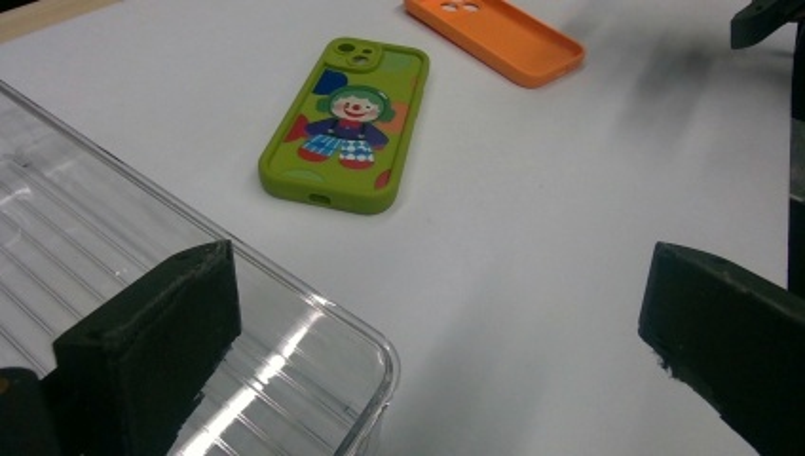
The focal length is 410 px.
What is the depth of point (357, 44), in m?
0.297
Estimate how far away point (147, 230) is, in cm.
20.1
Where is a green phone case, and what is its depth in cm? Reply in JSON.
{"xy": [346, 124], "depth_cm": 24.3}
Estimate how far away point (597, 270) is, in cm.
20.6
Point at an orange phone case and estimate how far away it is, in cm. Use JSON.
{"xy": [498, 38], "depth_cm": 33.9}
